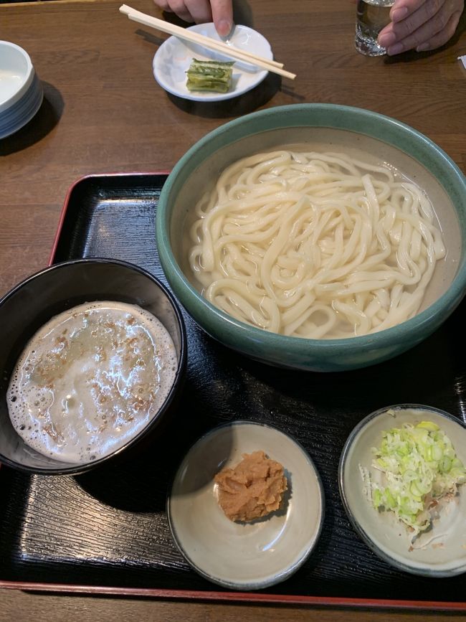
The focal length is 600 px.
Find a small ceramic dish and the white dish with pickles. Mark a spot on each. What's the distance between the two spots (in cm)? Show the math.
Small ceramic dish: pixel (256, 537), depth: about 34.7 cm
White dish with pickles: pixel (188, 52), depth: about 61.9 cm
Difference across the image: about 40.5 cm
Depth difference = 61.9 - 34.7 = 27.2 cm
Distance = sqrt(difference across the image^2 + depth difference^2) = sqrt(40.5^2 + 27.2^2) = 48.8 cm
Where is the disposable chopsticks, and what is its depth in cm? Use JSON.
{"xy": [206, 41], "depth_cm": 58.4}
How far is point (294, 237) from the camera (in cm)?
42.0
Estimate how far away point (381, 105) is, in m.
0.567
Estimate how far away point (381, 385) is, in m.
0.392
